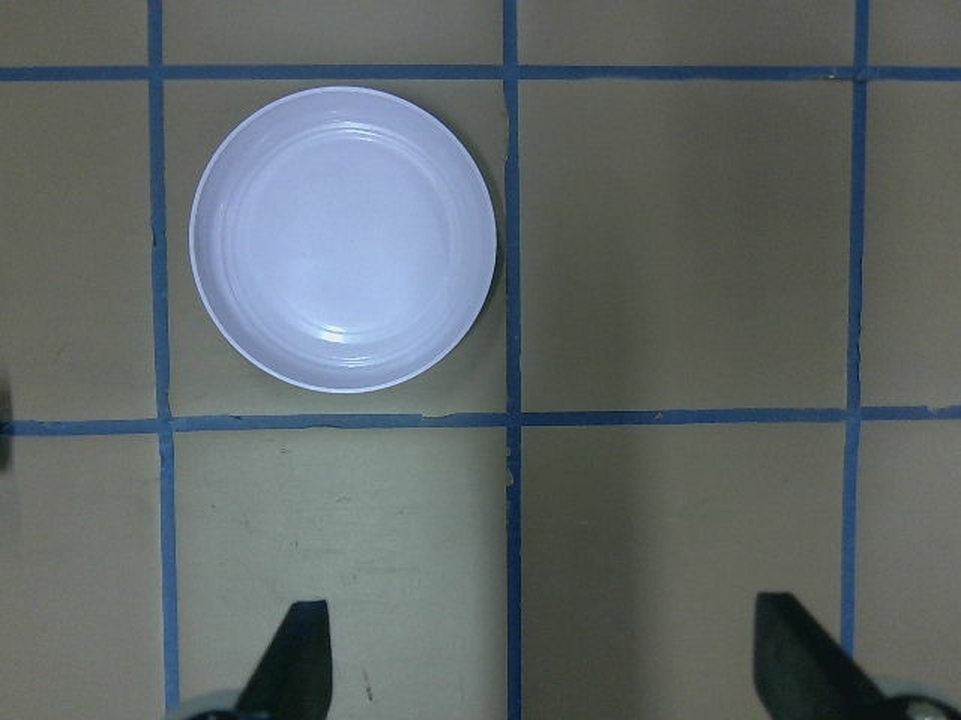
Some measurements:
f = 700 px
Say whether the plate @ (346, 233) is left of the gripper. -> Yes.
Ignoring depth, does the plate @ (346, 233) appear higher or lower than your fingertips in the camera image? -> Higher.
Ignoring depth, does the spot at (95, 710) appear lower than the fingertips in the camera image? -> Yes.
